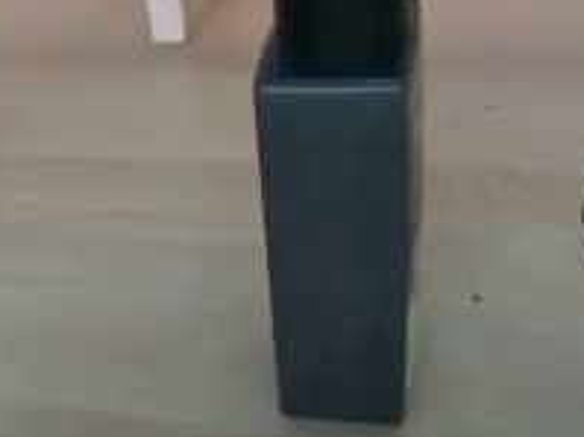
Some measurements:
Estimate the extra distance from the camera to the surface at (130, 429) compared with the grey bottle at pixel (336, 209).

1.5 inches more distance.

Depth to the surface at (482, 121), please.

Close to 15.3 inches.

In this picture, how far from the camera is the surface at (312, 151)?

It's roughly 8.5 inches from the lens.

